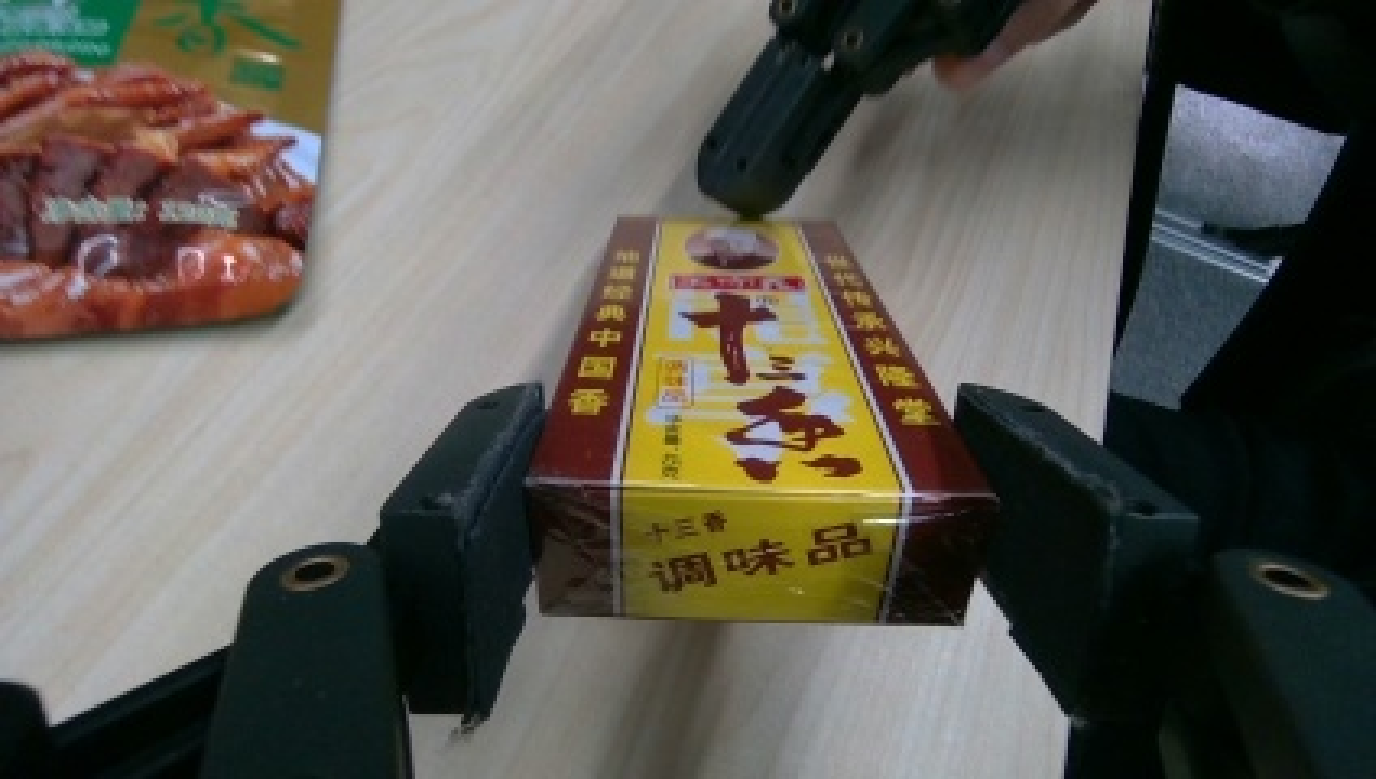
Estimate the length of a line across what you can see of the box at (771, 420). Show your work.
Actual size ≈ 4.8 cm
Edges: (551, 416), (950, 424)
Size in pixels = √((950 − 551)² + (424 − 416)²) = 399 px
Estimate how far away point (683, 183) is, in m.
0.227
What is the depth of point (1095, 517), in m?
0.064
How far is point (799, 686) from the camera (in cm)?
15.0
